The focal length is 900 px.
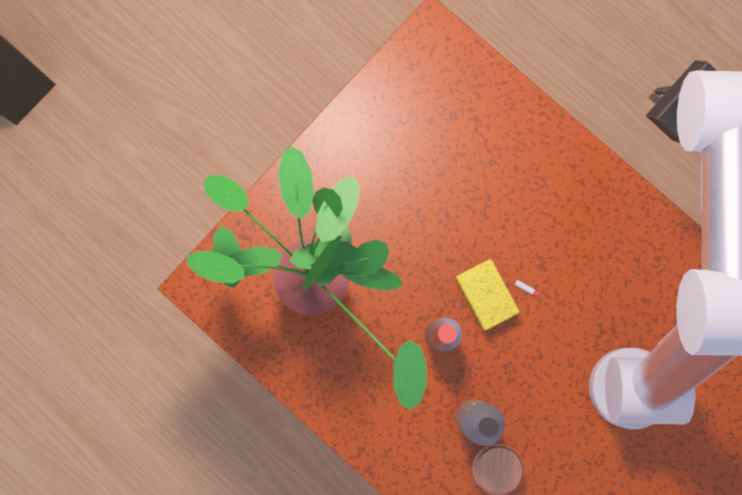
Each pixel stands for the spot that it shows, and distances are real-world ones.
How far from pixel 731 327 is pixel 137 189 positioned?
5.140 feet

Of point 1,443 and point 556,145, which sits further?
point 1,443

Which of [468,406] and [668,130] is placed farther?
[468,406]

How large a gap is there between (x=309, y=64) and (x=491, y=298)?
974 mm

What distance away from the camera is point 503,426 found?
4.767 feet

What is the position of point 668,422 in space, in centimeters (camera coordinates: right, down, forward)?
(48.0, 28.2, 145.9)

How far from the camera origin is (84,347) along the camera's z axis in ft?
7.24

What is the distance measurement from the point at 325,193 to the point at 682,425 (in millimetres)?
804

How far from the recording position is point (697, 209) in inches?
88.75

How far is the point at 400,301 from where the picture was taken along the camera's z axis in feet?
5.28

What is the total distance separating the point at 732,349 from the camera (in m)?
1.10

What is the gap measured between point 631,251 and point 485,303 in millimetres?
288

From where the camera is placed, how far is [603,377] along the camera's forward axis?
5.126ft

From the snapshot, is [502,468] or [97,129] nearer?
[502,468]

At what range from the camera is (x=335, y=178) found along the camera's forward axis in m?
1.63

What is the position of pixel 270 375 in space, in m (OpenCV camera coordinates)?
(-0.178, 0.225, 1.594)

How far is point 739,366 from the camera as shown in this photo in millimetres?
1601

